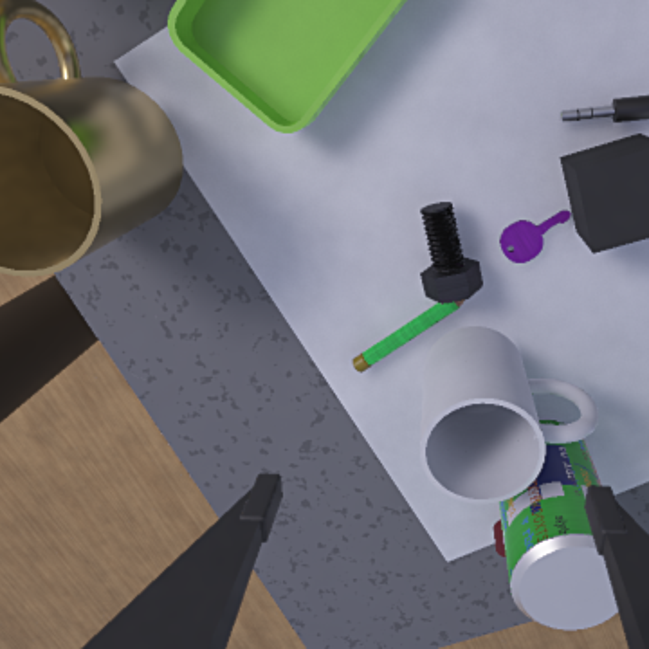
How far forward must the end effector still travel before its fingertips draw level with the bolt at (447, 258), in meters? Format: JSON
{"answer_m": 0.218}
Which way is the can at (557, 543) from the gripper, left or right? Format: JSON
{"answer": "right"}
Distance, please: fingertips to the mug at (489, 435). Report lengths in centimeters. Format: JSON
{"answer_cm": 24.4}
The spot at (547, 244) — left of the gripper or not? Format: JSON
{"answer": false}
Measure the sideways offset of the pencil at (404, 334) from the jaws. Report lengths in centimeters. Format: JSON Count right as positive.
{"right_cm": -2.2}
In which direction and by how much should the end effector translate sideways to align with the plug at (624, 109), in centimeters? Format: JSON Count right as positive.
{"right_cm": 9.9}
